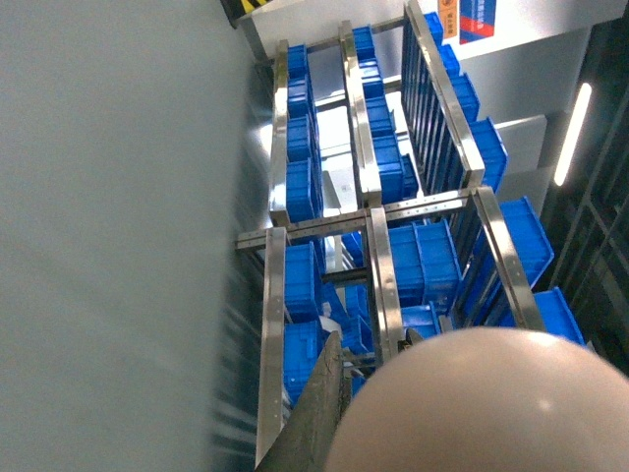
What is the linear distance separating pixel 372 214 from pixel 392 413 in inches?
76.99

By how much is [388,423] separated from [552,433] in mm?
27

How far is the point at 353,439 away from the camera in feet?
0.252

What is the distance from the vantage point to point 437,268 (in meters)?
1.825

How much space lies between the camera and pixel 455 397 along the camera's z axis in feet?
0.232

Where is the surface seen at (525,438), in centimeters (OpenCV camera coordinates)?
(3.2, 3.1, 6.4)

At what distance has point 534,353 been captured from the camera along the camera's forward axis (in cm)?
7.5

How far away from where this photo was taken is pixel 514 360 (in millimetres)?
74

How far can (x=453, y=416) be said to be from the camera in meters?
0.068

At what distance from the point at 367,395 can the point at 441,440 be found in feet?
0.063

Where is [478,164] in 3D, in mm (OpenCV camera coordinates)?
(795, -422, 2045)

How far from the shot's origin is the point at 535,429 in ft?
0.210

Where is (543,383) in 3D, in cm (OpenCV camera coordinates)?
(3.9, 2.4, 7.0)

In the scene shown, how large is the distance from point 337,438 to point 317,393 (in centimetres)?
1.1

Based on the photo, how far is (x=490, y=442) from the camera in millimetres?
64

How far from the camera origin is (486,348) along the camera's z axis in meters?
0.078

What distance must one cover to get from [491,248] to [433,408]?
6.074ft
